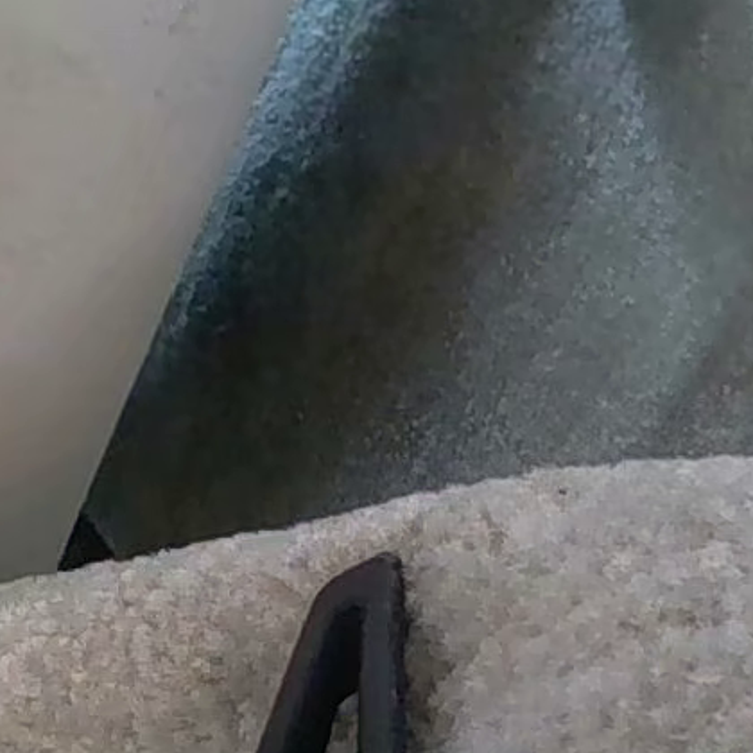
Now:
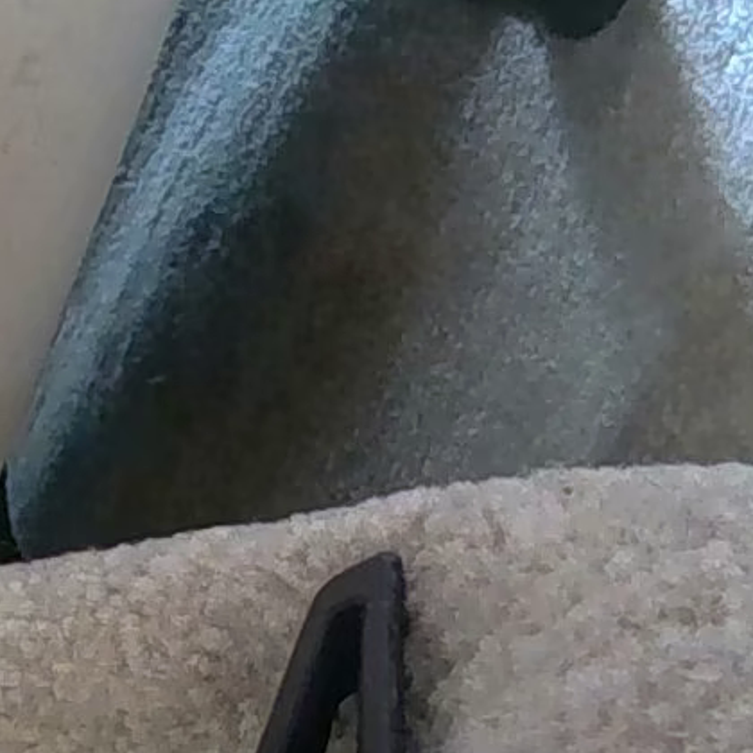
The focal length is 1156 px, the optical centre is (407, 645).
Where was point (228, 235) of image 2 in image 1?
[296, 183]
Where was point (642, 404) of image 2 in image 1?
[723, 335]
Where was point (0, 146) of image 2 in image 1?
[154, 90]
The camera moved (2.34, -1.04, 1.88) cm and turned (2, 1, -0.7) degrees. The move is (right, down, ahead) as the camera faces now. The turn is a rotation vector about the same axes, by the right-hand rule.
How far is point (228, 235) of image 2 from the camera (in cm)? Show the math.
Same point in image 1: (296, 183)
Lens distortion: small
With the camera's turn undone = (296, 183) rotated by (-2, -1, 0.7) degrees = (283, 227)
Disparity in x = 283 - 228 = 55 px
Pixels from centre = 283 - 407 = -124 px
Depth = (focal length · move right - pixels from centre · move ahead) / disparity = (1156 · 2.34 - (-124) · 1.88) / 55 = (2705.04 - (-233.12)) / 55 = 2938.16 / 55 = 53.4 cm
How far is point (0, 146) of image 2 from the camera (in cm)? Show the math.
Same point in image 1: (154, 90)
Lens distortion: small
With the camera's turn undone = (154, 90) rotated by (-2, -1, 0.7) degrees = (143, 134)
Disparity in x = 143 - 0 = 143 px
Pixels from centre = 143 - 407 = -264 px
Depth = (focal length · move right - pixels from centre · move ahead) / disparity = (1156 · 2.34 - (-264) · 1.88) / 143 = (2705.04 - (-496.32)) / 143 = 3201.36 / 143 = 22.4 cm
